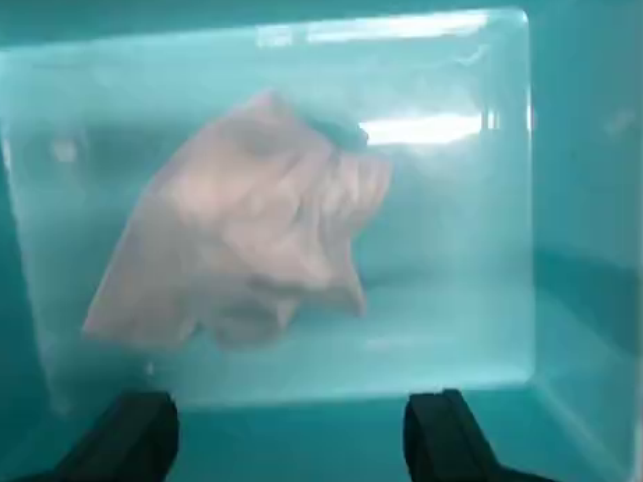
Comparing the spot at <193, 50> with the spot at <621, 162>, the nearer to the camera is the spot at <621, 162>.
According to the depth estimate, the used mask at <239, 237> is 11.9 inches from the camera.
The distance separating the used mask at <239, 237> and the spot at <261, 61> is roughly 3.8 inches.
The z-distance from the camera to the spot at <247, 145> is 11.4 inches.
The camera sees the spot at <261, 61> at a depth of 11.4 inches.
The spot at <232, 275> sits 12.0 inches from the camera.
